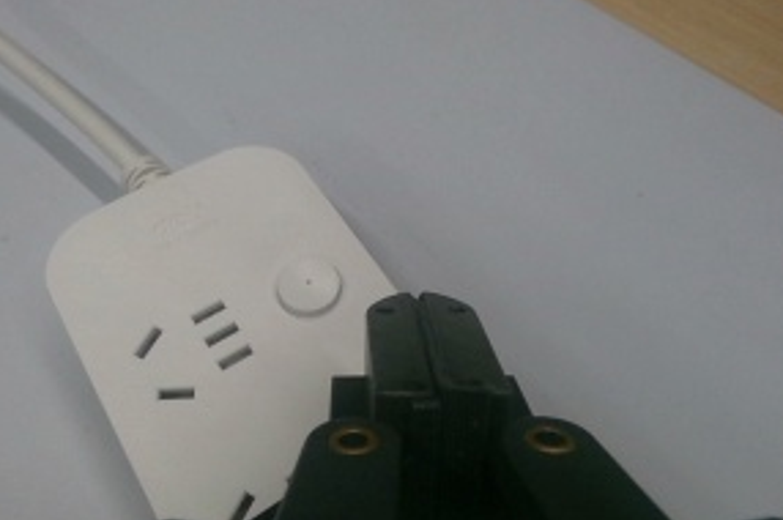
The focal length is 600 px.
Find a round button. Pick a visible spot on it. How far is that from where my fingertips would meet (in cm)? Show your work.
Where the fingertips would meet: at (399, 341), depth ~ 11.2 cm
Round button: at (310, 277), depth ~ 13.5 cm
Forward = object depth - fingertip depth = 13.5 - 11.2 = 2.3 cm
Right of the fingertips ~ -1.8 cm
Down from the fingertips ~ -1.3 cm
Distance = sqrt(forward**2 + right**2 + down**2) = sqrt(2.3**2 + (-1.8)**2 + (-1.3)**2) = 3.2 cm
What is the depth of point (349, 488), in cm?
6.2
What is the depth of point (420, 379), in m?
0.08
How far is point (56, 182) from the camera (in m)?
0.18
